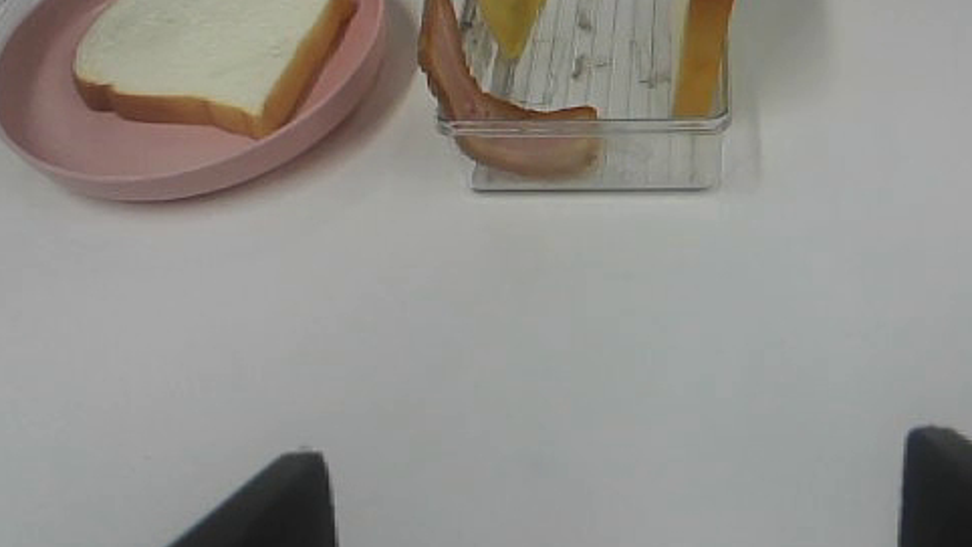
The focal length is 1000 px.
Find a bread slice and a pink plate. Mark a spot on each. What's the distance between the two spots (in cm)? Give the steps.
Bread slice: pixel (214, 51), depth ≈ 51.5 cm
Pink plate: pixel (103, 154), depth ≈ 50.3 cm
Difference in the image plane ≈ 7.3 cm
Depth difference = 51.5 - 50.3 = 1.2 cm
Straight-line distance = √(difference in the image plane² + depth difference²) = √(7.3² + 1.2²) = 7.4 cm
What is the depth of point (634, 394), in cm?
40.4
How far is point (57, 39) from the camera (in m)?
0.551
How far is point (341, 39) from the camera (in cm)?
54.6
